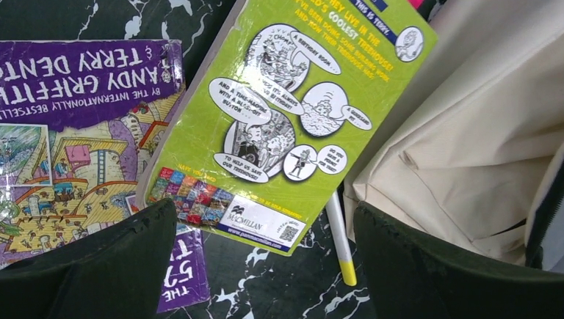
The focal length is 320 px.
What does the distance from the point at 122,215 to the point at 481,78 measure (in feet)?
0.852

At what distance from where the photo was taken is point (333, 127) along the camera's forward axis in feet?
0.733

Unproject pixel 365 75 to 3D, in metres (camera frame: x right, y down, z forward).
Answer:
(0.056, -0.057, 0.219)

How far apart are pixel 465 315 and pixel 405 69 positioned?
19.5cm

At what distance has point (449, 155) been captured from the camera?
0.269 metres

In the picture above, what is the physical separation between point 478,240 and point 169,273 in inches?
11.20

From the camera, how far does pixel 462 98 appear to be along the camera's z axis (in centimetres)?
22.4

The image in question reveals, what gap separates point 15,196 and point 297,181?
17.8 cm

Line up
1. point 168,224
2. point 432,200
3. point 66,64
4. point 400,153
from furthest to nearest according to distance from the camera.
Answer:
point 432,200 > point 400,153 > point 66,64 > point 168,224

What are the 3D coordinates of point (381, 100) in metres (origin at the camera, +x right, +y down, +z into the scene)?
(0.071, -0.042, 0.230)

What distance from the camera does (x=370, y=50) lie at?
214 millimetres

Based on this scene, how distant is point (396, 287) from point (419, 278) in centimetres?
1.8

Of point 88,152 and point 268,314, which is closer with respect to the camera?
point 88,152

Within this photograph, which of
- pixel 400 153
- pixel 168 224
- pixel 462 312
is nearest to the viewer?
pixel 462 312

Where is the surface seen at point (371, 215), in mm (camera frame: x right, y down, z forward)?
(35, 22, 124)

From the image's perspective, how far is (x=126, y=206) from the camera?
8.23 inches

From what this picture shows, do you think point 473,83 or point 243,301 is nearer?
point 473,83

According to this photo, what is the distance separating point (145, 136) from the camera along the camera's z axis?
201 millimetres

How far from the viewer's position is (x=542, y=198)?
0.807 feet

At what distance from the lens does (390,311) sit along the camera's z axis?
0.344 feet

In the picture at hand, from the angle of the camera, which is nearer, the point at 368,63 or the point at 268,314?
the point at 368,63

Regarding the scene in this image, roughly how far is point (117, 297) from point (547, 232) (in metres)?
0.305

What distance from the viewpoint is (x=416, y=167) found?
0.861 feet
